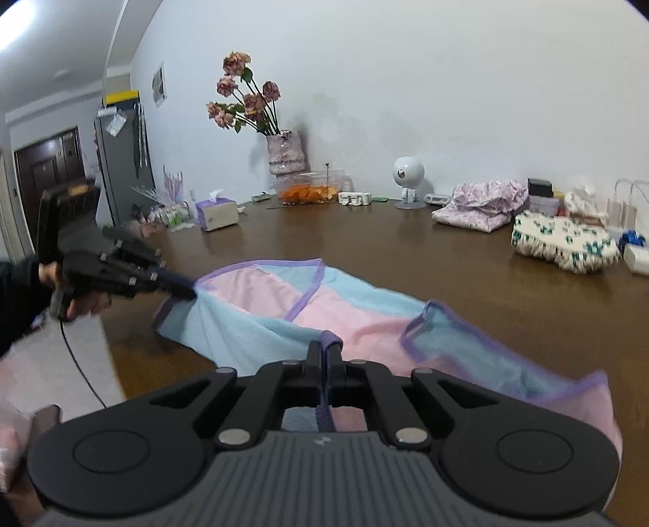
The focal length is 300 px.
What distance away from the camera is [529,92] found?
468 mm

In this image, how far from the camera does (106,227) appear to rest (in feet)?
0.877

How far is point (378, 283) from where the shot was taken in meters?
0.393

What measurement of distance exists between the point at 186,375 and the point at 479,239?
49.9 cm

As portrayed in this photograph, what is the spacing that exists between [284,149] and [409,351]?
0.925 m

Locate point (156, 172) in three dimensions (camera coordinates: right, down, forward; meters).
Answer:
(-1.706, -1.058, 2.548)

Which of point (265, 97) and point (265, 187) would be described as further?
point (265, 187)

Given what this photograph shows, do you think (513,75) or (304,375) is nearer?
(304,375)

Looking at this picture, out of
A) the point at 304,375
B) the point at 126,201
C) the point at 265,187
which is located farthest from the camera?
the point at 126,201

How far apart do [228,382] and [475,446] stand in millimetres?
66

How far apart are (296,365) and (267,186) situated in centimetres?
131.5

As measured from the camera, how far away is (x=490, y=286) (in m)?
0.345

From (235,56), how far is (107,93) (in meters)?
3.370

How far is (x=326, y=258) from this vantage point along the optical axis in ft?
1.628

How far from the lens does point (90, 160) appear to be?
2.696 meters

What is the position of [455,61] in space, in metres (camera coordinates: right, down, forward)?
(0.319, -0.536, 0.558)

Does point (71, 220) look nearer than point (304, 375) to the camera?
No

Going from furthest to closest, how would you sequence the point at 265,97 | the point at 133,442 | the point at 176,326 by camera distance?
the point at 265,97 > the point at 176,326 > the point at 133,442

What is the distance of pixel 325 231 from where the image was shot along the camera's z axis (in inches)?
24.97

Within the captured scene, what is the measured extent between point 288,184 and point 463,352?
89.6 centimetres

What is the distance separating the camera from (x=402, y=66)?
2.174 feet

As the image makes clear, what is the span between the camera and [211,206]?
74.9 cm

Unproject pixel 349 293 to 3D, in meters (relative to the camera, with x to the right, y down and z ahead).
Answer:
(0.026, 0.019, 0.358)
